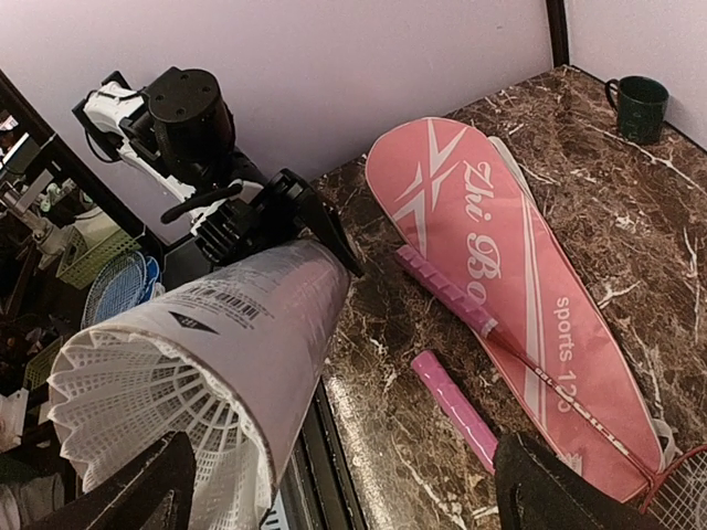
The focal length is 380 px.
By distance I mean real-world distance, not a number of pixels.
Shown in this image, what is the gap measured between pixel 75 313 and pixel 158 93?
8.817 feet

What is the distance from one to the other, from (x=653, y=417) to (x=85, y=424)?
1.488ft

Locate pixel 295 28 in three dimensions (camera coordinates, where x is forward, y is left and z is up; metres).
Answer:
(0.551, 0.081, 0.402)

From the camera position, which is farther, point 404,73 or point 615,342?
point 404,73

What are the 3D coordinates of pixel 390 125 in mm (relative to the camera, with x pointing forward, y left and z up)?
(737, -97, 288)

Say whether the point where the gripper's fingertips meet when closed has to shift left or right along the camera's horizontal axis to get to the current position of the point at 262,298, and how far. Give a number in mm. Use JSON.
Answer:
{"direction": "left", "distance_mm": 27}

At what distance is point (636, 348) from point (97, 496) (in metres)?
0.466

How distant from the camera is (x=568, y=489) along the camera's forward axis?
0.060 metres

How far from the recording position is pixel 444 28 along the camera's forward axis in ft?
2.007

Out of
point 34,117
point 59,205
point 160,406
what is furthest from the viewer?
point 59,205

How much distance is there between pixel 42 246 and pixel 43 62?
80.8 centimetres

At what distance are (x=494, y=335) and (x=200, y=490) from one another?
14.14 inches

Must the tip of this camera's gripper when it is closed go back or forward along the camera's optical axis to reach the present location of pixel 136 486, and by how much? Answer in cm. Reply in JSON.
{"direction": "back", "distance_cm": 2.9}

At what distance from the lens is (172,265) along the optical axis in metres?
0.740

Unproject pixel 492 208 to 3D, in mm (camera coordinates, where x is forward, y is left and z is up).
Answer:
(503, -210, 81)

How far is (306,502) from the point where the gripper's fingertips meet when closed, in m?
0.357

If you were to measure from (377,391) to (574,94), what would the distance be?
25.78 inches

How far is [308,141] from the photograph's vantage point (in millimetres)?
714

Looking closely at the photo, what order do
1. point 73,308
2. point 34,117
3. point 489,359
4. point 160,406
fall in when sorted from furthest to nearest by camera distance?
point 73,308
point 34,117
point 489,359
point 160,406

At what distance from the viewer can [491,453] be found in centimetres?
31.8

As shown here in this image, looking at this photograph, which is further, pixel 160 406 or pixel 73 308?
pixel 73 308

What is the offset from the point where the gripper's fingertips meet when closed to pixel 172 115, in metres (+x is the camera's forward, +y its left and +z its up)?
(0.151, 0.126, 0.162)

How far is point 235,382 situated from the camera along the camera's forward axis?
0.072 metres

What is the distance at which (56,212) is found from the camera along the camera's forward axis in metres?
0.993

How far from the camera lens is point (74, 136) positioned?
54.8 cm

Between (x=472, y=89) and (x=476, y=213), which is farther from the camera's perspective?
(x=472, y=89)

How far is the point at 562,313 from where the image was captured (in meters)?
0.369
